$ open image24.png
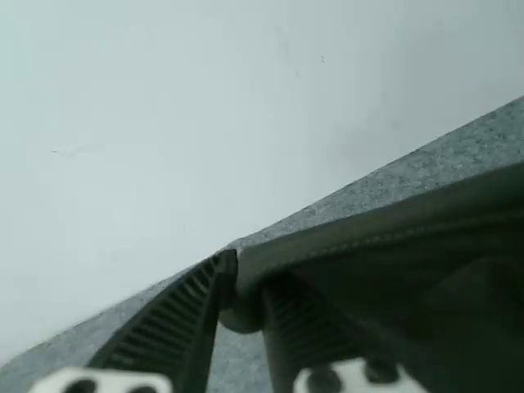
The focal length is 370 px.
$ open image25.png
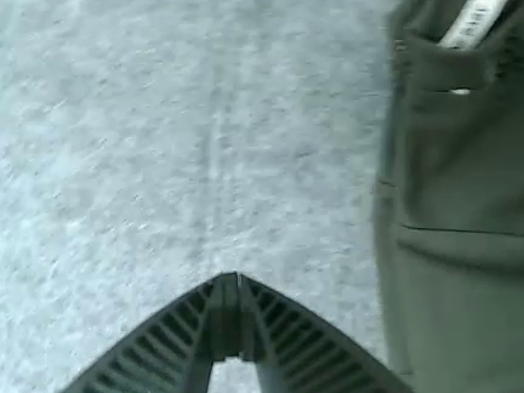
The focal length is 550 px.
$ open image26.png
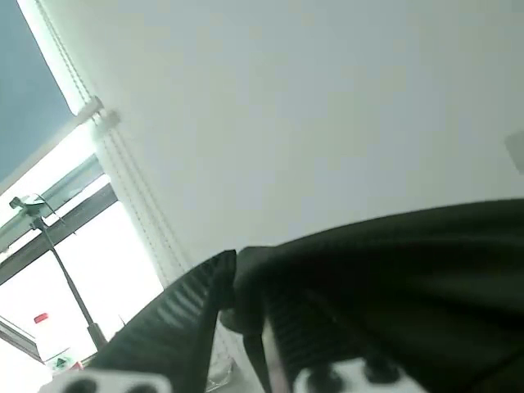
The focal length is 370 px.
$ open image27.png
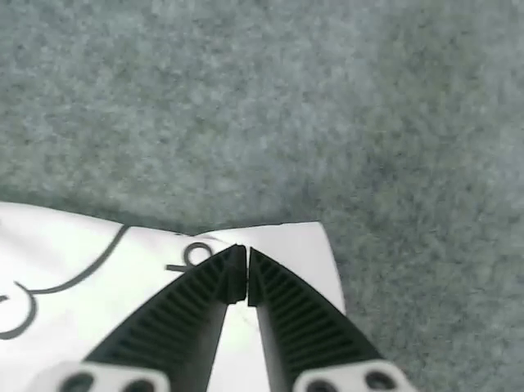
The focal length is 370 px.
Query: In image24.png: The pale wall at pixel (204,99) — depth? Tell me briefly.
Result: 31.3 cm, roughly.
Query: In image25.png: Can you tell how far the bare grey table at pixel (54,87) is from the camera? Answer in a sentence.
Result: Its depth is about 25.1 cm.
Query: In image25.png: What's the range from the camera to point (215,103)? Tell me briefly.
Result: Approximately 24.3 cm.
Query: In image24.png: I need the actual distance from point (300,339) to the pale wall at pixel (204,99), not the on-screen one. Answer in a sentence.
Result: The distance is about 25.9 cm.
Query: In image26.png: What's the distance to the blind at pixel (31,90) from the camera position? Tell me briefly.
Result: Approximately 81.8 cm.
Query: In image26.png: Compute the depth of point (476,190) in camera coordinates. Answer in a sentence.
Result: The camera is 59.8 cm from point (476,190).
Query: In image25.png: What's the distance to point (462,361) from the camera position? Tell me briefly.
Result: Looks like 24.0 cm.
